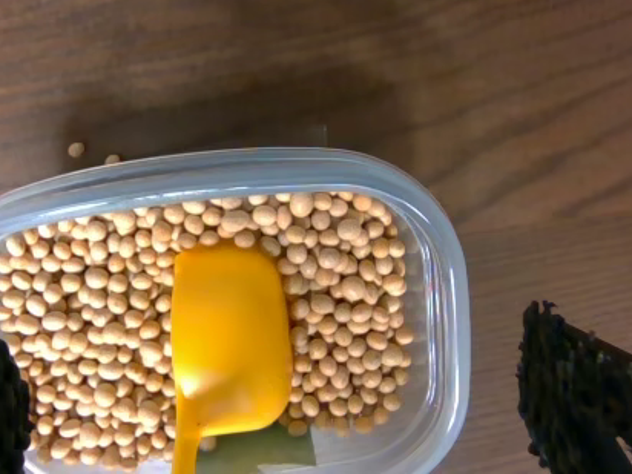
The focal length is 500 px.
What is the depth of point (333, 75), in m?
0.202
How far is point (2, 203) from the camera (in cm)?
14.5
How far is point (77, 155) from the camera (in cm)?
20.6
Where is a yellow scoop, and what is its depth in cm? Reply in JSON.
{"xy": [232, 348], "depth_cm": 15.6}
